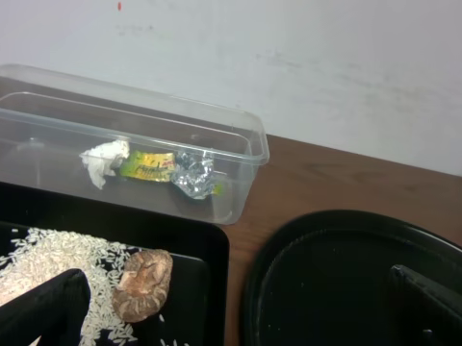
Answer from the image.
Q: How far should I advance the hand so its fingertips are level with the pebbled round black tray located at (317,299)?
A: Around 14.8 centimetres
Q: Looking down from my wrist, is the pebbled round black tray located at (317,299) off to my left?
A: Nope
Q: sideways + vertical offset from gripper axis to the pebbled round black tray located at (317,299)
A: Right 7.9 centimetres, down 17.2 centimetres
